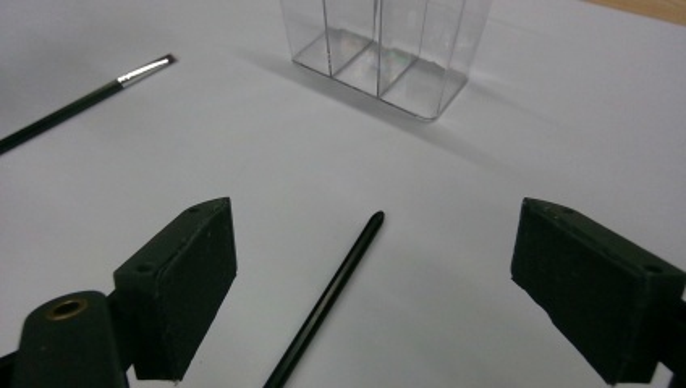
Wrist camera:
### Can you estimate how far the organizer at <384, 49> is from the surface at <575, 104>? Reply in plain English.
I'd say 137 mm.

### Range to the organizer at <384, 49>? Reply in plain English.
210 mm or so.

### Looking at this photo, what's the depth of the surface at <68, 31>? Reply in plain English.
Roughly 318 mm from the viewpoint.

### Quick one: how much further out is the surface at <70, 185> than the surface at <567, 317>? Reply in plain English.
It's 138 mm farther away.

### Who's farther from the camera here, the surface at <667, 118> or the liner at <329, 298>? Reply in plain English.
It's the surface at <667, 118>.

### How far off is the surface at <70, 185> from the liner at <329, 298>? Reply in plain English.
Straight line: 181 mm.

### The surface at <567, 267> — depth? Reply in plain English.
81 mm from the camera.

